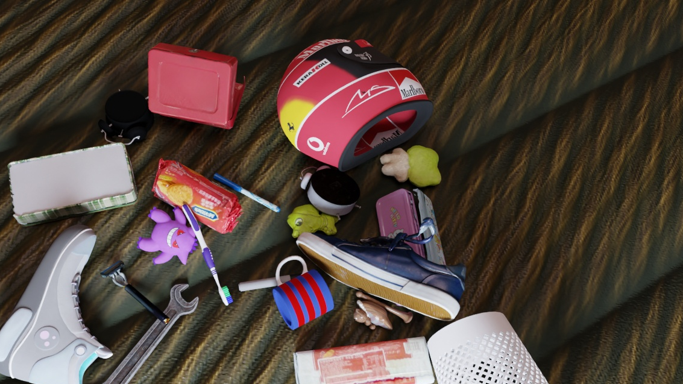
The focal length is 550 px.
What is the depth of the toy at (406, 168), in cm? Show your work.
Edge pixels: (379, 160), (439, 160)
True size ≈ 11.6 cm
Size in pixels = 439 − 379 = 60 px
Distance from the camera = focal length × true size ÷ size in pixels = 550 × 11.6 ÷ 60 = 106.3 cm
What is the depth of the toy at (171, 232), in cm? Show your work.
Edge pixels: (137, 243), (197, 243)
True size ≈ 10.3 cm
Size in pixels = 197 − 137 = 60 px
Distance from the camera = focal length × true size ÷ size in pixels = 550 × 10.3 ÷ 60 = 94.4 cm
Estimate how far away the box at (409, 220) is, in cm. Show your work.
Edge pixels: (417, 188), (417, 253)
True size ≈ 11.9 cm
Size in pixels = 253 − 188 = 65 px
Distance from the camera = focal length × true size ÷ size in pixels = 550 × 11.9 ÷ 65 = 100.7 cm
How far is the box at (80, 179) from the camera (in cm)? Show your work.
Edge pixels: (11, 196), (133, 173)
True size ≈ 22.0 cm
Size in pixels = √((133 − 11)² + (196 − 173)²) = 124 px
Distance from the camera = focal length × true size ÷ size in pixels = 550 × 22.0 ÷ 124 = 97.6 cm
